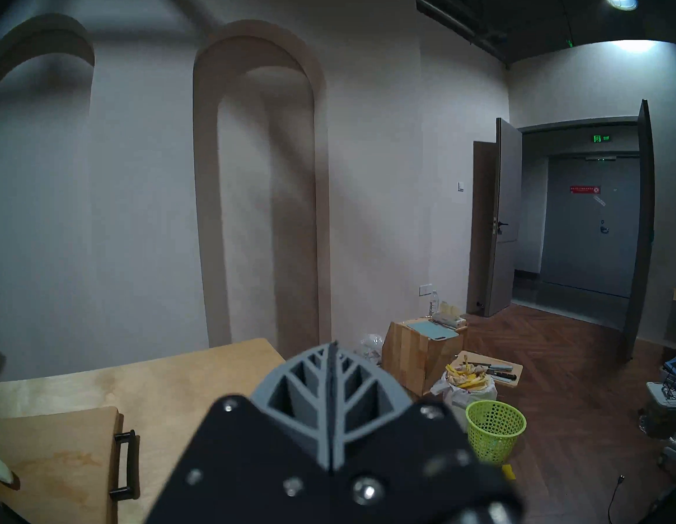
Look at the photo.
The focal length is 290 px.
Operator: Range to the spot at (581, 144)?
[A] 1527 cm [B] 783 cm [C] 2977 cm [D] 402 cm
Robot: D
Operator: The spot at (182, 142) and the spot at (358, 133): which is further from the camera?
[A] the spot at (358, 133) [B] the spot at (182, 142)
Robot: A
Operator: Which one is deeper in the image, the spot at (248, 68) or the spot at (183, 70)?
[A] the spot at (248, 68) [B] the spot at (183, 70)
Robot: A
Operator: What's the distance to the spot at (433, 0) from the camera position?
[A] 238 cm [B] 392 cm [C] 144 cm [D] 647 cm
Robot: A
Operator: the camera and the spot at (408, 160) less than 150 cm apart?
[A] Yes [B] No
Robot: B
